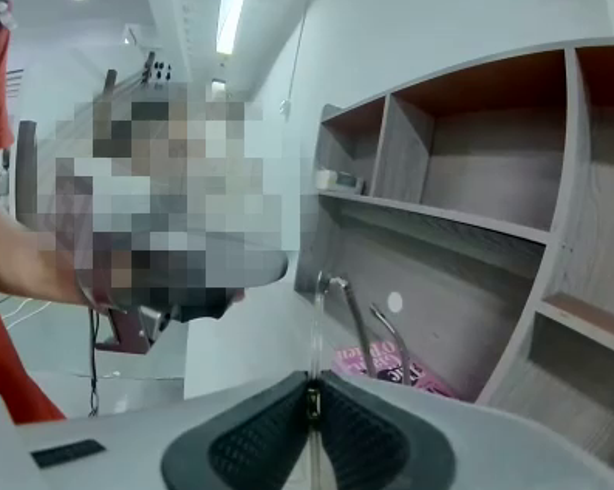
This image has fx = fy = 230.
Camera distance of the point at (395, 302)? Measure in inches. Roughly 21 inches.
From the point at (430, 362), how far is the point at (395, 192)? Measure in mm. About 359 millimetres.
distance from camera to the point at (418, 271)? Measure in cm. 47 centimetres, roughly.
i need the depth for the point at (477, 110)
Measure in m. Somewhere near 0.34 metres.
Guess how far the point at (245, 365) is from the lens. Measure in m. Roughly 0.41 metres from the viewpoint.
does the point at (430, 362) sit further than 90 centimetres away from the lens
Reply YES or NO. NO
